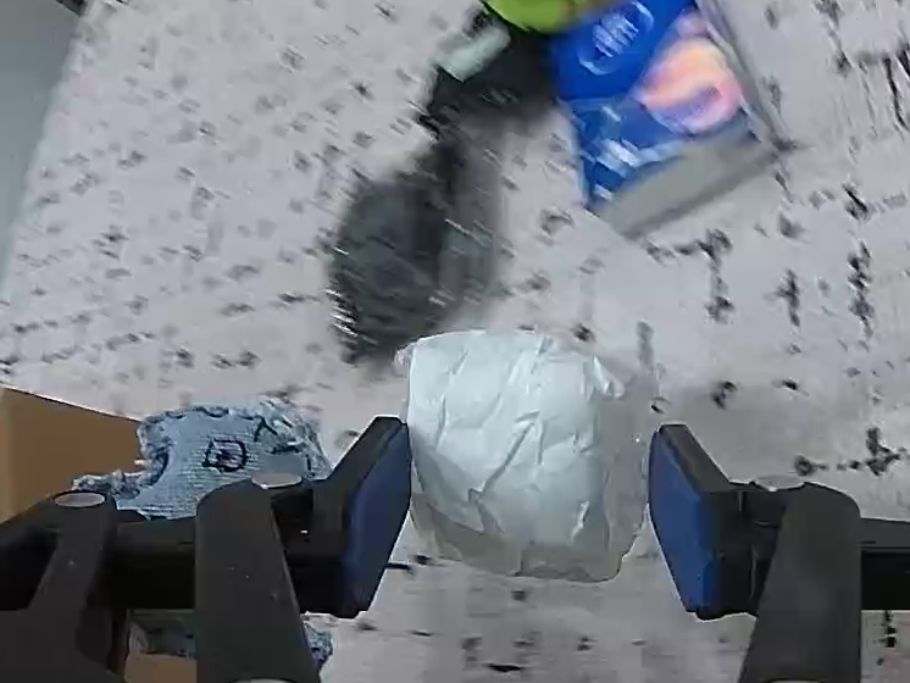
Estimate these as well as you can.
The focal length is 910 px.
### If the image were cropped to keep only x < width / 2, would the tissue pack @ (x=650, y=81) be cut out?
yes

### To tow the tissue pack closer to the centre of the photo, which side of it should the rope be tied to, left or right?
left

